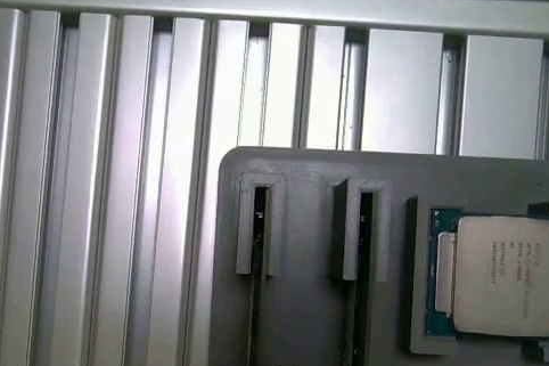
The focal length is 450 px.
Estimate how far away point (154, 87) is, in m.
0.19
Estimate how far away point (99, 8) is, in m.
0.19
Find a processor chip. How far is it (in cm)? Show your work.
Location: (509, 257)
Edge pixels: (505, 335), (512, 216)
Apparent span = √((512 − 505)² + (335 − 216)²) = 119 px
Real span ≈ 4.2 cm
Depth = focal length × real span ÷ apparent span = 450 × 4.2 ÷ 119 = 15.9 cm
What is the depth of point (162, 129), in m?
0.19
